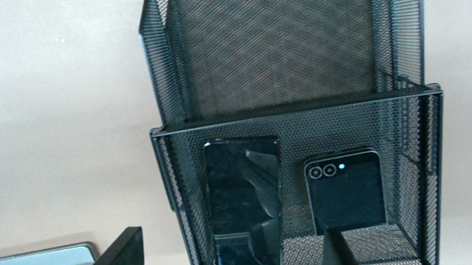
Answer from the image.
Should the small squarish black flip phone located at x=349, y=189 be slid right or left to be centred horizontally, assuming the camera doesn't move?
Left.

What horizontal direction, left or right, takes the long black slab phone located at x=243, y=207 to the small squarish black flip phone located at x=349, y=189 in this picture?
Right.

